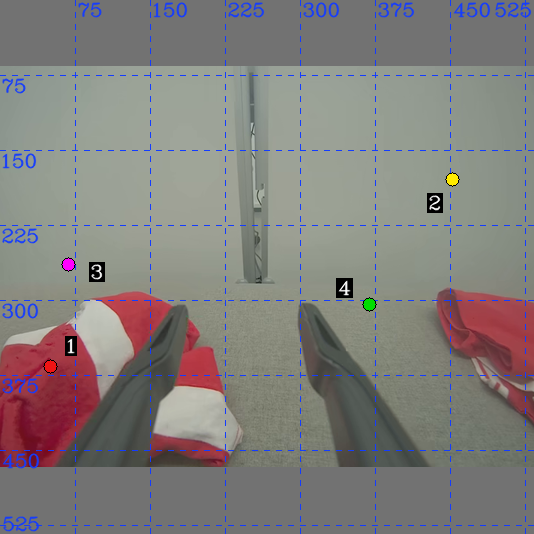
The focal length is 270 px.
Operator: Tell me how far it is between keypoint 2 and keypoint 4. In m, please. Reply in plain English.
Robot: Close to 0.462 m.
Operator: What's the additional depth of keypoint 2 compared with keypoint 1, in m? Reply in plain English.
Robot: That's about 0.513 m.
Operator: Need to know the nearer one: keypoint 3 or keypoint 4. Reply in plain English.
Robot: Looks like keypoint 4.
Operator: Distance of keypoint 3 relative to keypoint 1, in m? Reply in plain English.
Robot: About 0.844 m, straight-line.
